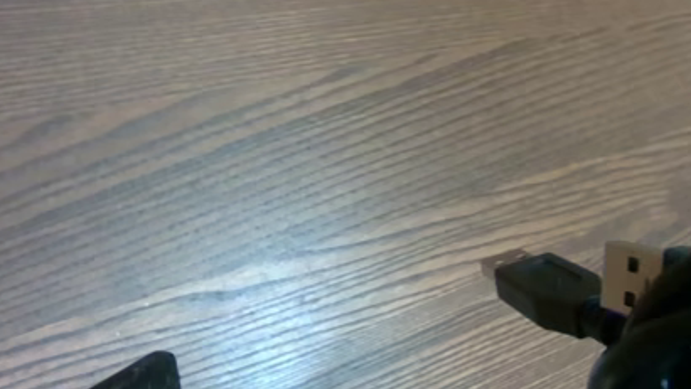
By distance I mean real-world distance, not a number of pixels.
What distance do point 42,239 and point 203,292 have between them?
0.283 feet

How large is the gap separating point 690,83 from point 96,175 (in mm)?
513

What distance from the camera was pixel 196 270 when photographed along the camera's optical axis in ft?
1.065

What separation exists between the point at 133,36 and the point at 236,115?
0.084 metres

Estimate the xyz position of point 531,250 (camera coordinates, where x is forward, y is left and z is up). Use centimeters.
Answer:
(38.0, -13.4, -4.0)

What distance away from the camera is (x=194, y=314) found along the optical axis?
315 mm

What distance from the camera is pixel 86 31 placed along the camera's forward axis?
0.368 meters

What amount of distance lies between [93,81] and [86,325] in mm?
148

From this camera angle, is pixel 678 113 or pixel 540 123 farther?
pixel 678 113

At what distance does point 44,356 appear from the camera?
29.2 cm

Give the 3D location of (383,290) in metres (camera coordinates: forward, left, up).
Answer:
(0.344, -0.025, -0.060)

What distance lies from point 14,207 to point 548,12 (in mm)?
434

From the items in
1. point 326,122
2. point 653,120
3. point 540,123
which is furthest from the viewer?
point 653,120

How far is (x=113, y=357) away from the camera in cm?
29.8

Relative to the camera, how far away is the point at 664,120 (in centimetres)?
46.5

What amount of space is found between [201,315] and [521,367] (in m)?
0.200

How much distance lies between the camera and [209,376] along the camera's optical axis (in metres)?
0.304

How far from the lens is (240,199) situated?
347mm

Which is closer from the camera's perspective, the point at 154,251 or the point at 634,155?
the point at 154,251

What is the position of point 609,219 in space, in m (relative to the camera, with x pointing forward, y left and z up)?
(0.407, -0.207, -0.020)

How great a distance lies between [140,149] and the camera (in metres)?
0.345

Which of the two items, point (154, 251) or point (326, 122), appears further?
point (326, 122)

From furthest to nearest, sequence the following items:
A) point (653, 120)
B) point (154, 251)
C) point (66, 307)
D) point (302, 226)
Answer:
1. point (653, 120)
2. point (302, 226)
3. point (154, 251)
4. point (66, 307)
